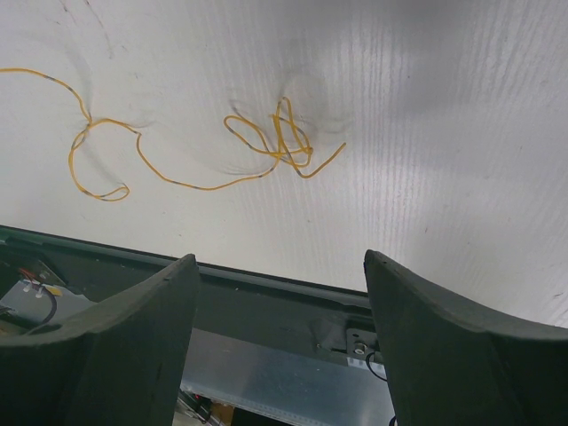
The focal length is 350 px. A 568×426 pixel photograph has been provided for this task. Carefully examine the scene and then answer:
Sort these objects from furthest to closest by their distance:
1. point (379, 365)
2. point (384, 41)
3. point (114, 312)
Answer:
1. point (379, 365)
2. point (384, 41)
3. point (114, 312)

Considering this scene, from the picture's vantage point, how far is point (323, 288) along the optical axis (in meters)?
0.32

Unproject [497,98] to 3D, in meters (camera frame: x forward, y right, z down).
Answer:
(0.154, 0.095, -0.054)

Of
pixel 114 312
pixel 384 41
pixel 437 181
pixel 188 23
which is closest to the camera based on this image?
pixel 114 312

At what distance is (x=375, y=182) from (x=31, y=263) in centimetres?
49.4

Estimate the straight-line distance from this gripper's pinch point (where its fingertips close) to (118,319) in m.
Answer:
0.08

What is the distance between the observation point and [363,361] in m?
0.39

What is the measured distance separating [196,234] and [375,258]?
21.2 cm

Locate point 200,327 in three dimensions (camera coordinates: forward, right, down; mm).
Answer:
(483, -119, 154)

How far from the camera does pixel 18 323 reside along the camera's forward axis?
0.84 m

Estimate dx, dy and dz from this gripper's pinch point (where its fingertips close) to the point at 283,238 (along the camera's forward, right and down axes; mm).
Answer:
(128, 0, -1)

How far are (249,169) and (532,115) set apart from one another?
0.16 m

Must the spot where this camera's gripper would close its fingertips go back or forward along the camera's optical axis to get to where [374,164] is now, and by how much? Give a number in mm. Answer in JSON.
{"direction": "forward", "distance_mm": 50}

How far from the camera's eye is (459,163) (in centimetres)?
18.3

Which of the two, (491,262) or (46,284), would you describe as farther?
(46,284)

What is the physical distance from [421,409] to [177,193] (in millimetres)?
232

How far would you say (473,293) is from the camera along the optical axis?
0.26 metres

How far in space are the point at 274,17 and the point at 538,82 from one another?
11.7 cm

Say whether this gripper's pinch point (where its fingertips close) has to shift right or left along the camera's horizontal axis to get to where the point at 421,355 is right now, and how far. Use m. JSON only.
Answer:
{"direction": "right", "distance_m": 0.037}

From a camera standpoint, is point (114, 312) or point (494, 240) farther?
point (494, 240)

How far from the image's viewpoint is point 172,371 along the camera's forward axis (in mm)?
112

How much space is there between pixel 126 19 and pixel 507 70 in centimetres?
18.5

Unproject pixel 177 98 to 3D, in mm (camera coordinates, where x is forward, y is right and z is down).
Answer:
(207, -64, -71)

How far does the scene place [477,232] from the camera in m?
0.21

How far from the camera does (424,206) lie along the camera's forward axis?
211mm

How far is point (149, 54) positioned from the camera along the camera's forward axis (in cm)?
19.0
